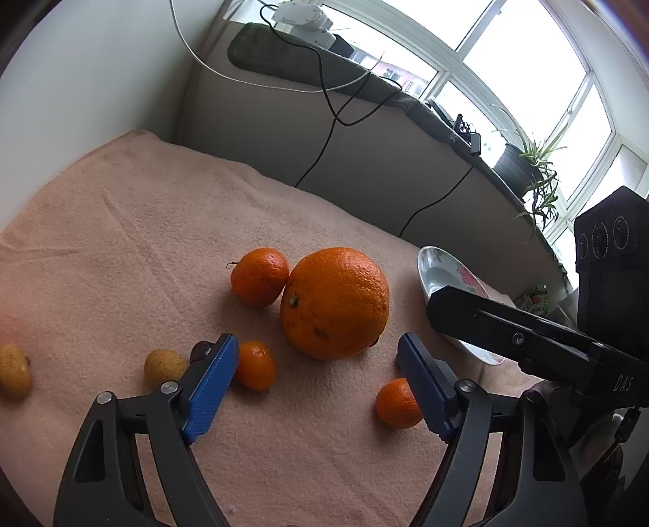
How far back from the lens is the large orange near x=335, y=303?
5.2 inches
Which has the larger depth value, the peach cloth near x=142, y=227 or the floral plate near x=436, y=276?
The floral plate
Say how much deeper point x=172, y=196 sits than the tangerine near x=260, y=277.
1.7 inches
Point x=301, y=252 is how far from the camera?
8.9 inches
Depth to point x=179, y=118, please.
13.3 inches
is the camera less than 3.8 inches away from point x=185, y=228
Nope
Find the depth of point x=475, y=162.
15.8 inches
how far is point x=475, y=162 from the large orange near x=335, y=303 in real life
18.6 inches
